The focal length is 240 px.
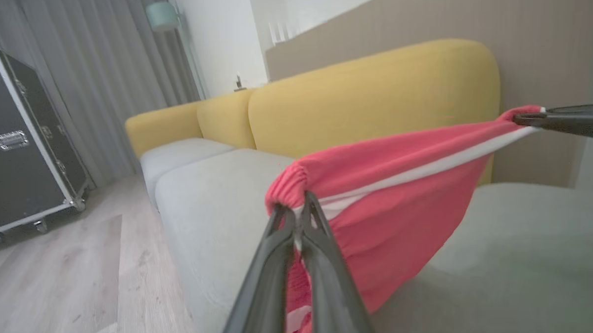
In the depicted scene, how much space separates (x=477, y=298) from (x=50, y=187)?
244.0 centimetres

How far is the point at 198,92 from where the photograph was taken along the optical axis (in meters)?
3.221

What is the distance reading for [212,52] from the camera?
234.7 cm

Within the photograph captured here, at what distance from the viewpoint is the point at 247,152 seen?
1.296 meters

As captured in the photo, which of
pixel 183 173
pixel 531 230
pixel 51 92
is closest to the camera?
pixel 531 230

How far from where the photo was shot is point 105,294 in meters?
0.941

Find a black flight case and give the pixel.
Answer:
[19,140]

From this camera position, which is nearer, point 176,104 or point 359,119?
point 359,119

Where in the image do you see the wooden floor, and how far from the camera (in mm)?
[78,288], 1006 mm

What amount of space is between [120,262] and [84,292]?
192 millimetres

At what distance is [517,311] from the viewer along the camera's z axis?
0.773 ft

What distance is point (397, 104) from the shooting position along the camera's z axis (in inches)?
25.33

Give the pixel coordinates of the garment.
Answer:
[389,188]

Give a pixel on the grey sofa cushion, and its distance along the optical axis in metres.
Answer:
(216, 203), 0.703 metres

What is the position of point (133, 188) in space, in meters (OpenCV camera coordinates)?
(-1.584, 0.219, 2.310)

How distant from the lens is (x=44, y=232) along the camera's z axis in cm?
167.8

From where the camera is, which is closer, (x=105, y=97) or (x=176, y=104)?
(x=105, y=97)

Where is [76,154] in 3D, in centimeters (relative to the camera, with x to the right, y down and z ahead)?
(-229.3, -12.5, 244.8)

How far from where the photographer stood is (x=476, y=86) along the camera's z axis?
1.917 ft

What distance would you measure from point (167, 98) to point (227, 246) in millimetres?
3083

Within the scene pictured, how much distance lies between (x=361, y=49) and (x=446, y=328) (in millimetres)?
1063
